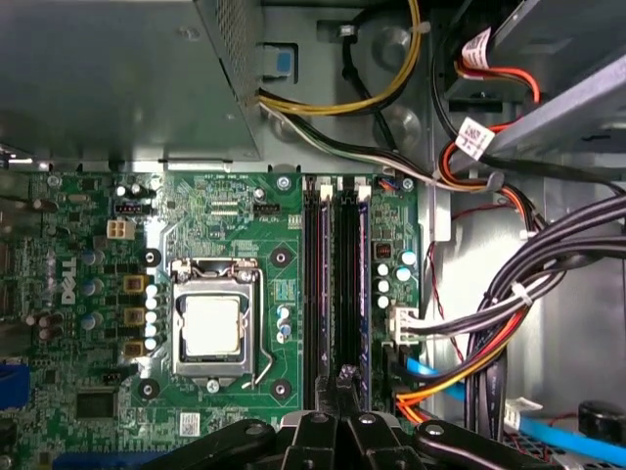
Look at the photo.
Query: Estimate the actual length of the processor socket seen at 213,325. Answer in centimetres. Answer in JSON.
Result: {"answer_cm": 6.7}
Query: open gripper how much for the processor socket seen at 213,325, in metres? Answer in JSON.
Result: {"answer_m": 0.047}
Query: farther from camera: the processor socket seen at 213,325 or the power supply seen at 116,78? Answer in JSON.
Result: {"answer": "processor socket"}
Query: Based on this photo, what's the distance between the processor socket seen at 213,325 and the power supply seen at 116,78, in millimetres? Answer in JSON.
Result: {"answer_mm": 136}
